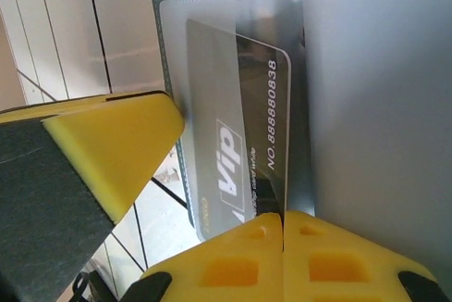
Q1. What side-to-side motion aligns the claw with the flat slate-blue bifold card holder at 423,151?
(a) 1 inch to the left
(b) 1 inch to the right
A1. b

